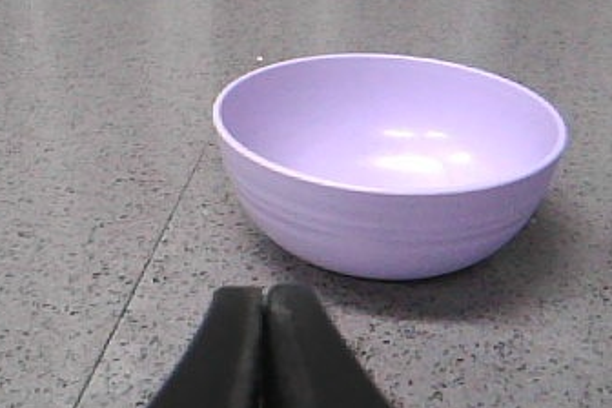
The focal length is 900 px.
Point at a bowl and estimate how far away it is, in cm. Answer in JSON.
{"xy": [383, 164], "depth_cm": 39.9}
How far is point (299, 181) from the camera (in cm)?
29.8
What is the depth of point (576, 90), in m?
0.538
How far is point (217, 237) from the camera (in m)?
0.373
